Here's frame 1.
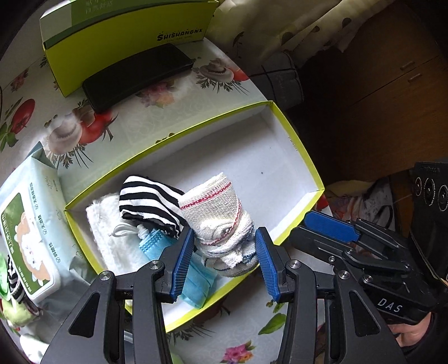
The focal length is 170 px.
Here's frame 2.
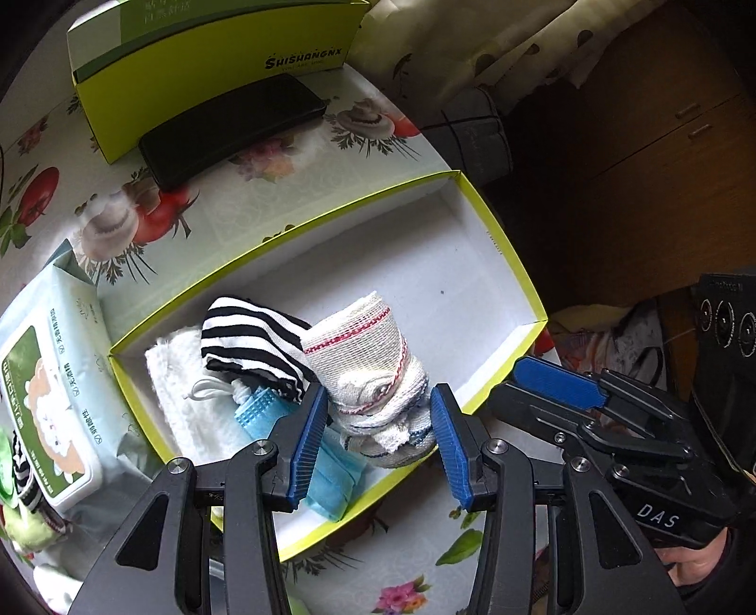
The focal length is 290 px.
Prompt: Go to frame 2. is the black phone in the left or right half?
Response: Left

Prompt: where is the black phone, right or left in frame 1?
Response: Left

